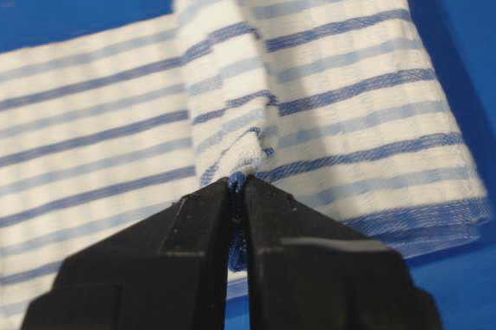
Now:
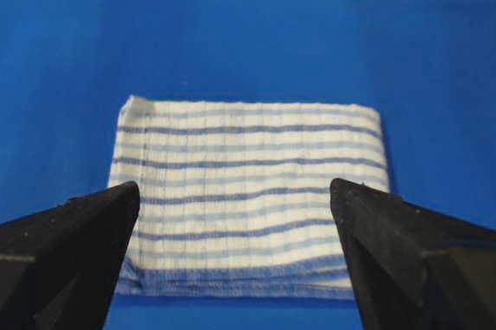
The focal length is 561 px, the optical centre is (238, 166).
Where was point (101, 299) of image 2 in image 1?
on the gripper
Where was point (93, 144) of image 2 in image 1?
out of view
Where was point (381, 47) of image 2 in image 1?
out of view
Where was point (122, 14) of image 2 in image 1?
out of view
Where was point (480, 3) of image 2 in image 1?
out of view
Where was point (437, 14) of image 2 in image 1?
out of view
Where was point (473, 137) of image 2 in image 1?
out of view
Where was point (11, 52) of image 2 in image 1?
out of view
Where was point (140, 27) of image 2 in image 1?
out of view
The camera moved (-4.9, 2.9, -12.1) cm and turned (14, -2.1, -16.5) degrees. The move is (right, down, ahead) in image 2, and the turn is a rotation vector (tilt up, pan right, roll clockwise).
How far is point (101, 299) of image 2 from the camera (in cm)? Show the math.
Same point in image 1: it moves with the camera, so can't triangulate
Estimated depth ≈ 13.3 cm
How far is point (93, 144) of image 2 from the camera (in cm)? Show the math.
Same point in image 1: out of view, so can't triangulate
Estimated depth ≈ 40.0 cm
